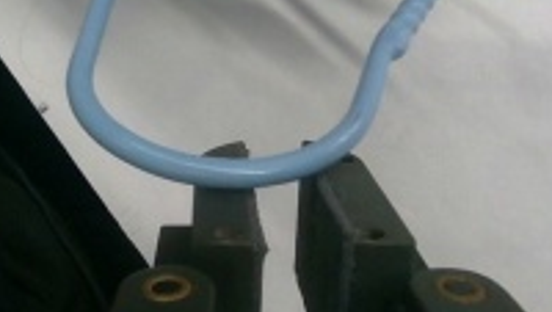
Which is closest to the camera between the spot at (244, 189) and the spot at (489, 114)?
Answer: The spot at (244, 189).
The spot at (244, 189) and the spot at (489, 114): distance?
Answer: 10.7 cm.
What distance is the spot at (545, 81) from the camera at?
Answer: 18.2 cm.
